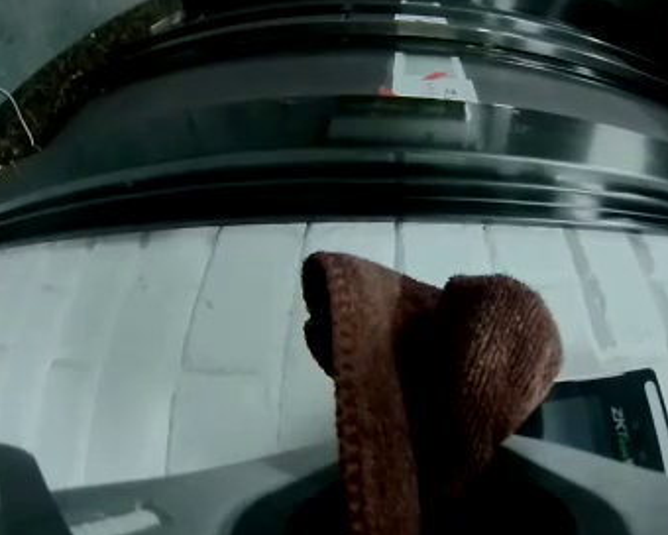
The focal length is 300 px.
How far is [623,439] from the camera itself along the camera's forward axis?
0.260 feet

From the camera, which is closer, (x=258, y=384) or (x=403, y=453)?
(x=403, y=453)

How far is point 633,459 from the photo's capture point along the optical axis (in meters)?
0.073

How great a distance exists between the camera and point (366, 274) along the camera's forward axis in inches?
3.31

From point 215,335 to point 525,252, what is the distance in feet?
0.658

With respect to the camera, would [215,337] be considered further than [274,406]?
Yes

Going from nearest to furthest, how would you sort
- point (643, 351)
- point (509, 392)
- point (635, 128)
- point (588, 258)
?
point (509, 392) → point (643, 351) → point (588, 258) → point (635, 128)

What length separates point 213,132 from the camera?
0.222 meters

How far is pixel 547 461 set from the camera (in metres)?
0.054

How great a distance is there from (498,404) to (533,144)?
7.35 inches

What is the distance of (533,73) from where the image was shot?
725mm

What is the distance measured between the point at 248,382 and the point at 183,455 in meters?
0.054

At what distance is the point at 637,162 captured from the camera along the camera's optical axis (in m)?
0.144

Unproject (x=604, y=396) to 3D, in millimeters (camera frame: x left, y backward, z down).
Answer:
(-121, -92, 62)

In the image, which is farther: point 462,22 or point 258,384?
point 462,22

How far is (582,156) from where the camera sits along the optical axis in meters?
0.153

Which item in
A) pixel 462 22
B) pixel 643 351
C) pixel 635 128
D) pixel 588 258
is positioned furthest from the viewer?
pixel 462 22

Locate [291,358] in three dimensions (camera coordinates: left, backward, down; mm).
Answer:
(24, -161, 48)

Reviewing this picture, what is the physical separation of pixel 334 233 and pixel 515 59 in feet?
3.482

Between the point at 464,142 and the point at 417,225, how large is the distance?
6.4cm

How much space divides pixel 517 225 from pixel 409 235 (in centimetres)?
7.8

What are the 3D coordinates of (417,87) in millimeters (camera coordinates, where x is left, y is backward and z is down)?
(-192, -696, -478)

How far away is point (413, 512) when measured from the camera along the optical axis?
2.32 inches
